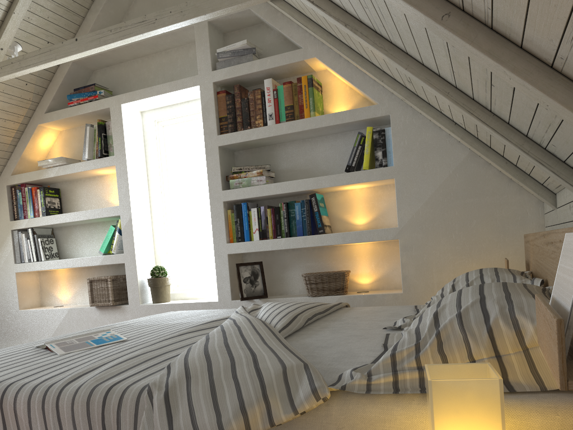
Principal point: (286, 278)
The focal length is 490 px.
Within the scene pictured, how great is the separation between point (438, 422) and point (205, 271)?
297 centimetres

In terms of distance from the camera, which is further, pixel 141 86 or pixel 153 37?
pixel 141 86

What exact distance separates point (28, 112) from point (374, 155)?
247cm

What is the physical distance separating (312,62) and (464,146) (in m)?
0.98

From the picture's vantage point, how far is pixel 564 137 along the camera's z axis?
1.14 m

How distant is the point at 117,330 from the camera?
1.91 m

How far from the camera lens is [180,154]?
3503mm

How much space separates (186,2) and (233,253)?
1345mm

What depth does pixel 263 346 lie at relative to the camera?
110 cm

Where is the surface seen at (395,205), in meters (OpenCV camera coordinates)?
(0.62, -0.42, 2.80)

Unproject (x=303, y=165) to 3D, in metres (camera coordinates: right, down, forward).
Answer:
(0.10, -0.69, 2.99)

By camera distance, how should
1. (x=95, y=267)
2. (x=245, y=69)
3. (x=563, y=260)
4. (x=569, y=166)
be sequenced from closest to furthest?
(x=563, y=260) < (x=569, y=166) < (x=245, y=69) < (x=95, y=267)

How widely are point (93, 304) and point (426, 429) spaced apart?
3.00 meters

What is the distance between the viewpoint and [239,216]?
2993mm

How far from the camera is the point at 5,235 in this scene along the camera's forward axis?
372 cm

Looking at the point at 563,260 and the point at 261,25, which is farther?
the point at 261,25

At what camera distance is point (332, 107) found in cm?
290

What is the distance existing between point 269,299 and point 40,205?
6.39 ft

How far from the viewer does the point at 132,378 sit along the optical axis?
110cm

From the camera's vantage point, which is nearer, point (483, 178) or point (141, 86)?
point (483, 178)

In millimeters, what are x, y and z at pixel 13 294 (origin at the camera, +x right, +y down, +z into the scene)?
(-2069, 120, 3733)

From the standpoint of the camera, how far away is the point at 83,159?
11.1 feet

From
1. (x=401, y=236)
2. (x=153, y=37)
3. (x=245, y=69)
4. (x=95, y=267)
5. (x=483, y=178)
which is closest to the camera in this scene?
(x=483, y=178)
